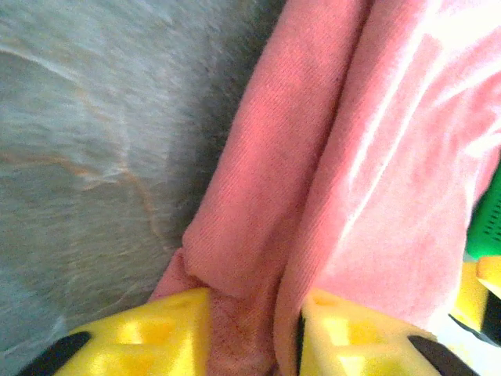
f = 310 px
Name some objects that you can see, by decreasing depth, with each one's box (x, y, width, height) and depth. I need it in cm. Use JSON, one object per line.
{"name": "yellow plastic object", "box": [451, 262, 37, 70], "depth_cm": 24.8}
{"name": "yellow plastic object", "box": [477, 256, 24, 42], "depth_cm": 18.8}

